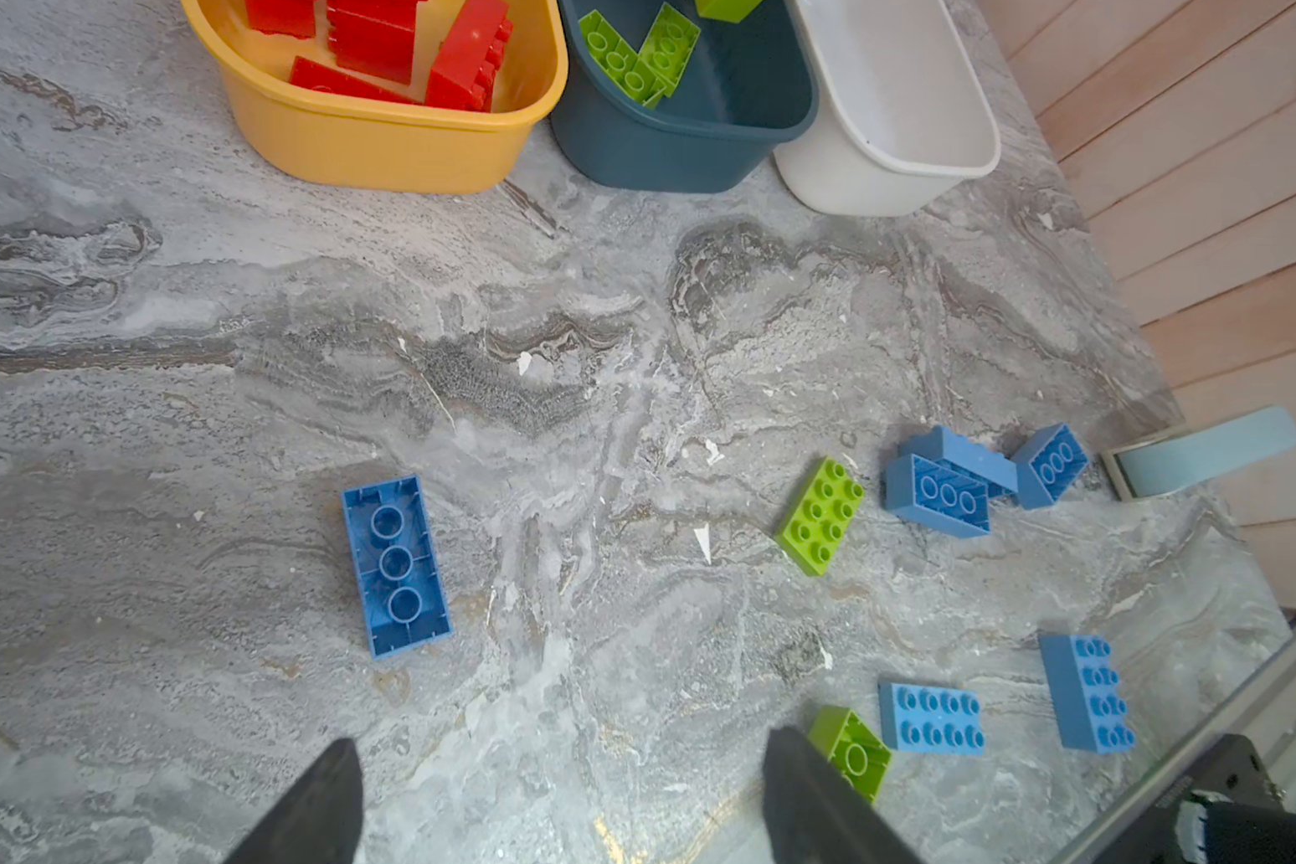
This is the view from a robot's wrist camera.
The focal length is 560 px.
The breadth of the blue lego at pixel <388, 522> is about 31 millimetres.
From where the picture was taken, the yellow tub at pixel <337, 139> is about 245 millimetres away.
